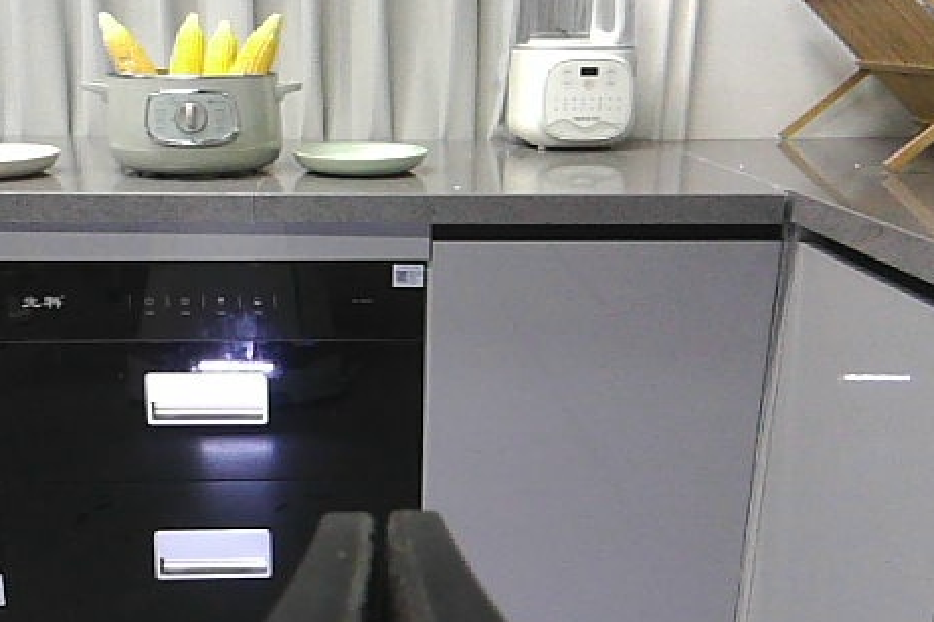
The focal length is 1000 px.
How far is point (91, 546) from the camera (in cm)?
140.6
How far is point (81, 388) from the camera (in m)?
1.334
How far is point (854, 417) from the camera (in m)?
1.125
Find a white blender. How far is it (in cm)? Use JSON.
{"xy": [575, 45], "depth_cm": 164.2}
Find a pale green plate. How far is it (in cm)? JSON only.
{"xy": [362, 158], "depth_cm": 136.5}
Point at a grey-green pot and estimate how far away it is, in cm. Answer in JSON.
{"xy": [193, 128], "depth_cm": 130.7}
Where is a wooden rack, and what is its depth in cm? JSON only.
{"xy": [912, 53], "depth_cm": 153.8}
